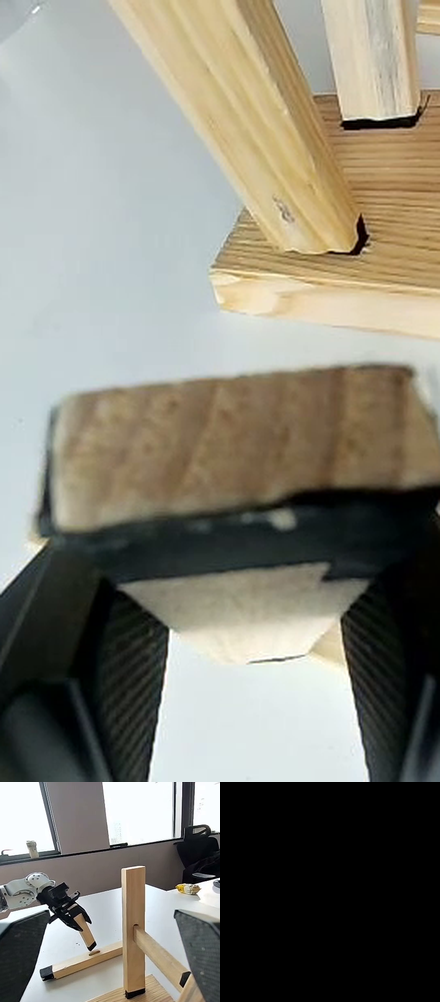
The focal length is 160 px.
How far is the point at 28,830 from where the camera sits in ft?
4.791

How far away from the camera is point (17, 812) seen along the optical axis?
1.411m

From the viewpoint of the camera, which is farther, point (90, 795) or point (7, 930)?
point (90, 795)

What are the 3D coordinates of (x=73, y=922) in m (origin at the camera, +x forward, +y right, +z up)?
(0.366, -0.084, -0.072)

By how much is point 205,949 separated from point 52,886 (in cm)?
39.7

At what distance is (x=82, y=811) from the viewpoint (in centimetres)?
145.7

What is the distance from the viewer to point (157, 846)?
1.694 metres

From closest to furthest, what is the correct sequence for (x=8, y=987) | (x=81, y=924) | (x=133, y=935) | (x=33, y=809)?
(x=8, y=987) → (x=133, y=935) → (x=81, y=924) → (x=33, y=809)

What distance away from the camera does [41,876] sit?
416 mm

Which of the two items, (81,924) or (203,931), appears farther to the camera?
(81,924)

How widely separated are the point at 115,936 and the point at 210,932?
17.29 inches

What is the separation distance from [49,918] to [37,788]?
5.490 feet

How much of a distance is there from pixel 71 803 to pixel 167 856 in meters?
1.064

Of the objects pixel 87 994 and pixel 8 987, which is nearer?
pixel 8 987

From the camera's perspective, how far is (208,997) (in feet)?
0.209

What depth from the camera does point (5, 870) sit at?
133.9 cm

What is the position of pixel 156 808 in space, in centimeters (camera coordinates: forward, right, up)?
(180.2, 51.3, 90.1)

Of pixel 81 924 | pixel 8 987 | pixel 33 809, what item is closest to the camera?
pixel 8 987

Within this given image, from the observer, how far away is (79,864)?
4.928 ft

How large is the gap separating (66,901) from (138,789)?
5.683 ft

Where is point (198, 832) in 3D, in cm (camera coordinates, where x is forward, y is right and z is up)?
(169.8, 93.4, 62.6)

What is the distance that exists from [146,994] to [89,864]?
1360 mm

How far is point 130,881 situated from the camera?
0.251 meters
